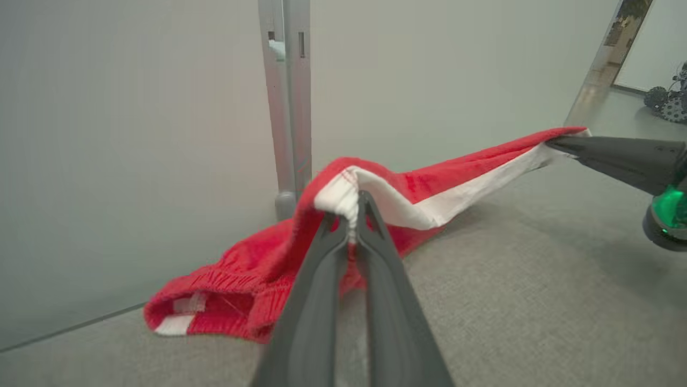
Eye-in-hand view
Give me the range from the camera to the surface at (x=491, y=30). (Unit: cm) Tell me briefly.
In camera coordinates, the surface at (x=491, y=30) has a depth of 49 cm.

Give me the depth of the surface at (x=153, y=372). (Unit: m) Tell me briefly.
The camera is separated from the surface at (x=153, y=372) by 0.15 m.

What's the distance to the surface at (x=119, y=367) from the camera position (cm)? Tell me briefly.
The estimated depth of the surface at (x=119, y=367) from the camera is 15 cm.

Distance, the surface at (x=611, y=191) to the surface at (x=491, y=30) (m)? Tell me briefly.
Going straight from the surface at (x=611, y=191) to the surface at (x=491, y=30) covers 0.35 m.

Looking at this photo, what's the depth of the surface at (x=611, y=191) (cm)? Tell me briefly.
The camera sees the surface at (x=611, y=191) at a depth of 38 cm.

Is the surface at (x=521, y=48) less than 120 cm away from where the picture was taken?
Yes.

